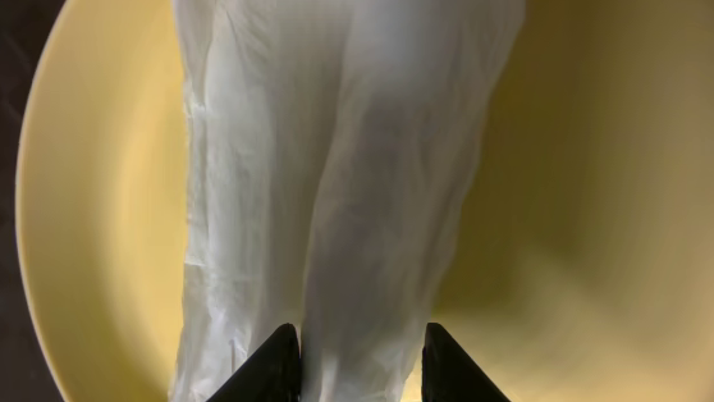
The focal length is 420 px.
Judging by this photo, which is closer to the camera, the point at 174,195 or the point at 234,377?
the point at 234,377

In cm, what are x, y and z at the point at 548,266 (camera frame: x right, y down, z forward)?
(5.0, 1.7, 10.8)

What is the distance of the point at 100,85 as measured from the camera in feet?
0.311

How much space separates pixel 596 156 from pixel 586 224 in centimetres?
1.7

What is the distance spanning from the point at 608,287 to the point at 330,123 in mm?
82

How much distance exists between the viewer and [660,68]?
0.099 metres

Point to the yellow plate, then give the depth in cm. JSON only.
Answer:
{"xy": [589, 172], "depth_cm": 10.3}

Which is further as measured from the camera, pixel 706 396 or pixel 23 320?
pixel 23 320

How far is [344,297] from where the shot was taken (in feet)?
0.304

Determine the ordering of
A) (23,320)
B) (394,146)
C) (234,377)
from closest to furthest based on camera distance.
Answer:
(234,377), (394,146), (23,320)

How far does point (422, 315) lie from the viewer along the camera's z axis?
0.105 metres

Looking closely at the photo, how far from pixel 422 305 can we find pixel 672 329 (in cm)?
6.3

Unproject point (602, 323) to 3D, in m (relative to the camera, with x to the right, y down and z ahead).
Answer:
(0.064, 0.032, 0.107)

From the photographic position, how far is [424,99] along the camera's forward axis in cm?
9.4

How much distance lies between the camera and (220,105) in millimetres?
99

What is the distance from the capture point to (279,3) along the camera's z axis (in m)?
0.095

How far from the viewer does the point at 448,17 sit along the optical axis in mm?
92

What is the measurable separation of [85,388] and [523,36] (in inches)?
5.47

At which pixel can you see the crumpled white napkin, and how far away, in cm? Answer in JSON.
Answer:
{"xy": [347, 146], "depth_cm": 9.4}
